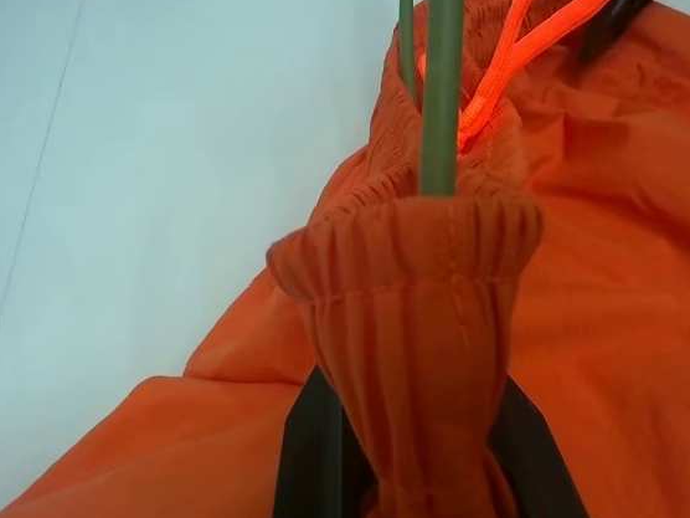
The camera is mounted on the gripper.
Depth of point (597, 219) from the viewer? Use a full sentence. From where the picture was taken, point (597, 219) is about 159 mm away.
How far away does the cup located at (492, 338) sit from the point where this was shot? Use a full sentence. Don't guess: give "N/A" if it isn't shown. N/A
Let me know the depth of point (613, 57). Use a full sentence. Relative to the camera, point (613, 57) sits at a depth of 188 mm.
Give a pixel on the gathered waistband, and its distance along the optical axis in mm. Don't guess: give "N/A" if it isn't shown. (417, 291), 57 mm
